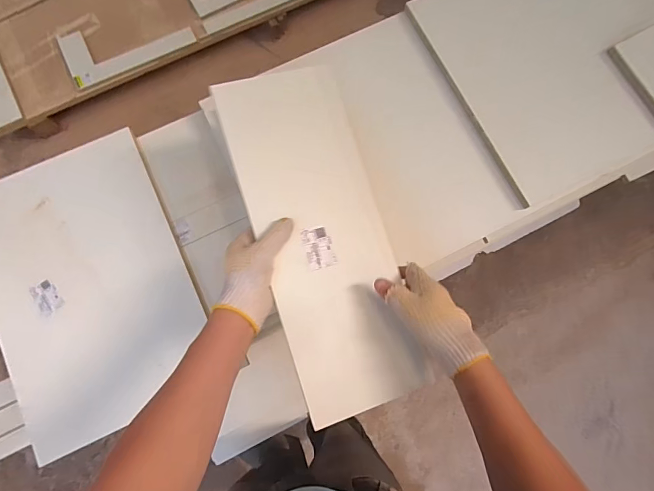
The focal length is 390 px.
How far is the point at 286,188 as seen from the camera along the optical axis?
1.767 feet

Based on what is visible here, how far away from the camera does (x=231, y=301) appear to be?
469 millimetres

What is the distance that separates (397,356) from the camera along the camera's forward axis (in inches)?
21.34

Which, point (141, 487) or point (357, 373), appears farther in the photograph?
point (357, 373)

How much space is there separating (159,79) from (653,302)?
1998mm

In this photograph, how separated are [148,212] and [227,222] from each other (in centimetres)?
13.6

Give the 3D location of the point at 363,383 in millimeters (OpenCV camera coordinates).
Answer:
(49, 184, 525)

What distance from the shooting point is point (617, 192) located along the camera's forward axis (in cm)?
142.4

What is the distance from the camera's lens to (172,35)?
4.636ft

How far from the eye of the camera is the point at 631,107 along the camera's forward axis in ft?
2.256

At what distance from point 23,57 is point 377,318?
5.445ft

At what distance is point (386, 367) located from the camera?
0.536m

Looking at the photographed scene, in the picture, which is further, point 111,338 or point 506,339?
point 506,339

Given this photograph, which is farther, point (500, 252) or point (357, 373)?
point (500, 252)

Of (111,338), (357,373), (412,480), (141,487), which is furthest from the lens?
(412,480)

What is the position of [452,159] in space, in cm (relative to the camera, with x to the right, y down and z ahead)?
(22.2, -15.1, 69.4)

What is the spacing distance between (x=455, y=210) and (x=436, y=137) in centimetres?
13.4

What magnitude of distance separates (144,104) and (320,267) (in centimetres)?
134.8

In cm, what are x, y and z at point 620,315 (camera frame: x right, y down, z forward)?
(106.5, 25.5, 142.7)

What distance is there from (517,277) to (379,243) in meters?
1.109

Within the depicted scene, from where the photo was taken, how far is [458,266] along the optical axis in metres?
1.349

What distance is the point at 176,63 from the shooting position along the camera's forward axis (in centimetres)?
146.8

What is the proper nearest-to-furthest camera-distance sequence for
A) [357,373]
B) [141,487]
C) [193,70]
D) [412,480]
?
[141,487]
[357,373]
[412,480]
[193,70]
